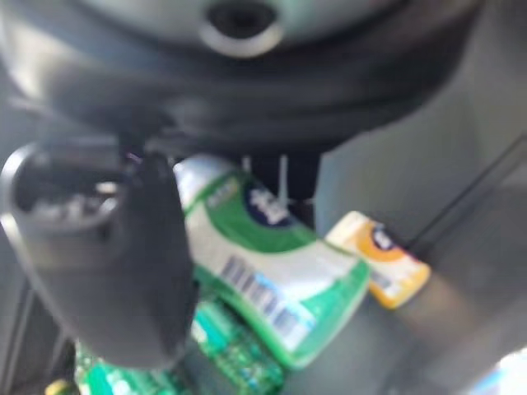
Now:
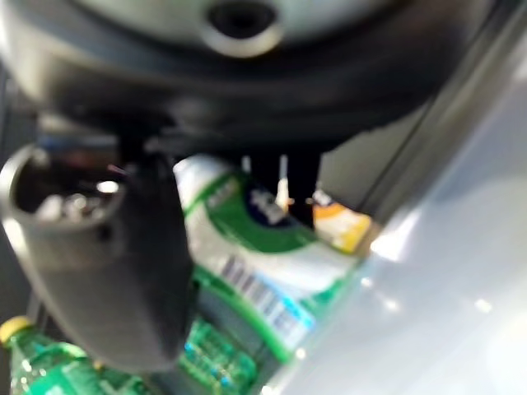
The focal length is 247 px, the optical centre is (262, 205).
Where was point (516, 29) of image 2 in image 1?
out of view
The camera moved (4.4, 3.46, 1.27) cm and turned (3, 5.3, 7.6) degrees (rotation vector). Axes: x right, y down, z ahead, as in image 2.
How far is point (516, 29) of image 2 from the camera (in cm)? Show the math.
Same point in image 1: out of view, so can't triangulate
Depth ≈ 17.2 cm
